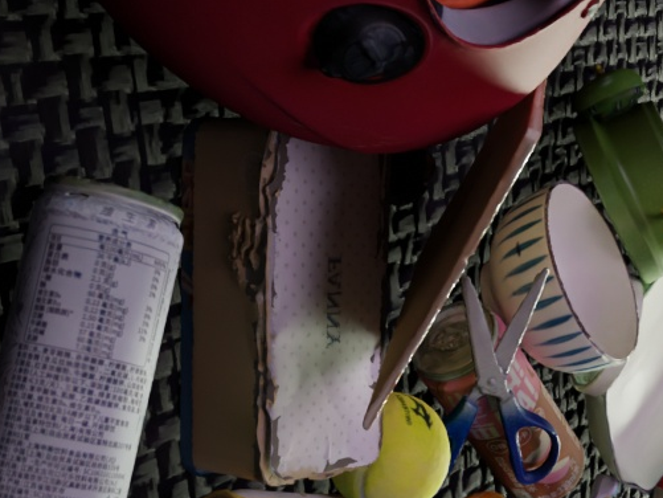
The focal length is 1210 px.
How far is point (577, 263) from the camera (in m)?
0.710
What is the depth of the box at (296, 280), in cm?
57.2
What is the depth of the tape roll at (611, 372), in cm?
82.1
